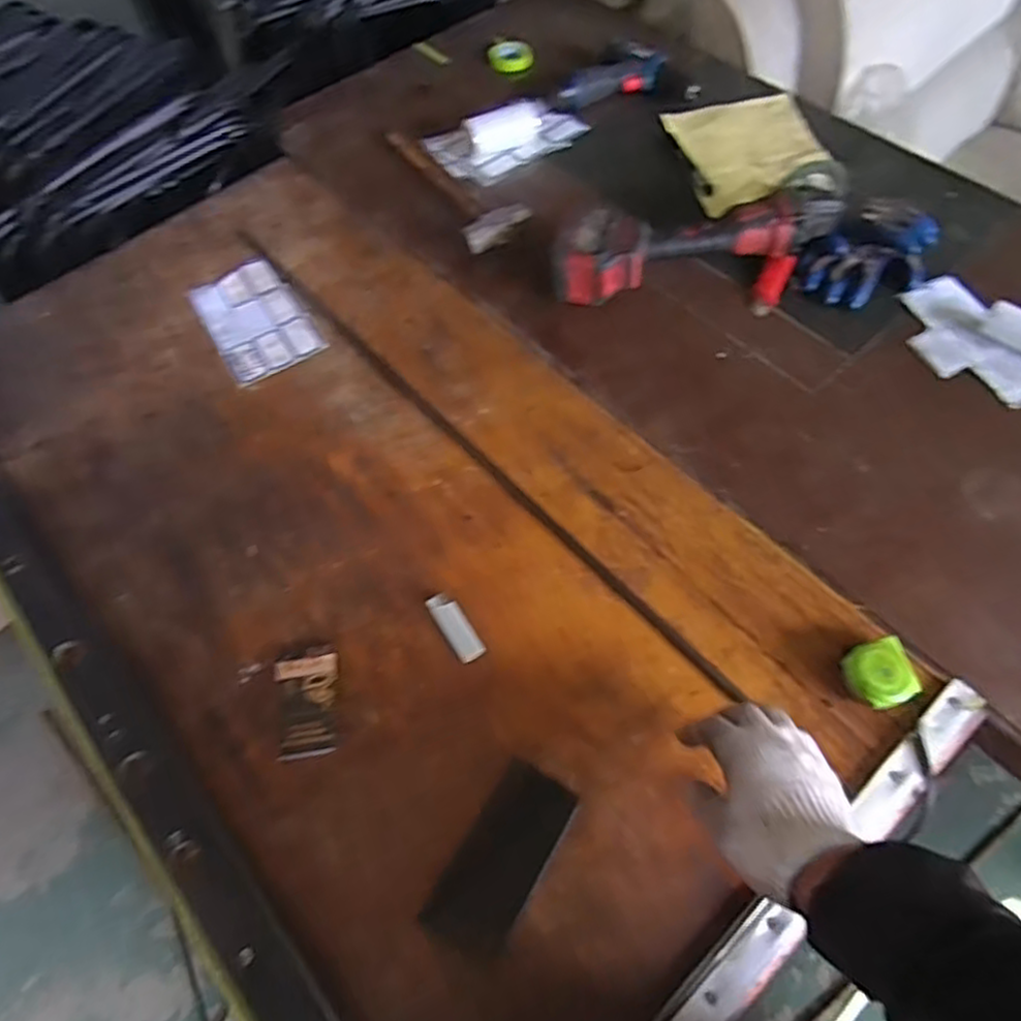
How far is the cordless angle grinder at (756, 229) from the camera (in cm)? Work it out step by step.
Opposite edges: (552, 269), (845, 210)
Physical size: about 38.1 cm
Size in pixels = sqrt((845 - 552)^2 + (269 - 210)^2) = 299 px
Focal length: about 710 px
Distance = focal length * physical size / size in pixels = 710 * 38.1 / 299 = 90.5 cm
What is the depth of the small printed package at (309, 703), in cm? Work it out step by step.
Opposite edges: (304, 649), (313, 757)
Physical size: about 10.3 cm
Size in pixels = sqrt((313 - 304)^2 + (757 - 649)^2) = 108 px
Distance = focal length * physical size / size in pixels = 710 * 10.3 / 108 = 67.7 cm
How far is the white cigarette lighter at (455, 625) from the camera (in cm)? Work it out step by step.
Opposite edges: (434, 595), (476, 660)
Physical size: about 7.8 cm
Size in pixels = sqrt((476 - 434)^2 + (660 - 595)^2) = 77 px
Distance = focal length * physical size / size in pixels = 710 * 7.8 / 77 = 71.9 cm
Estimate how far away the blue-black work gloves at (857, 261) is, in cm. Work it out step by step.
Opposite edges: (794, 282), (939, 225)
Physical size: about 20.0 cm
Size in pixels = sqrt((939 - 794)^2 + (282 - 225)^2) = 156 px
Distance = focal length * physical size / size in pixels = 710 * 20.0 / 156 = 91.0 cm
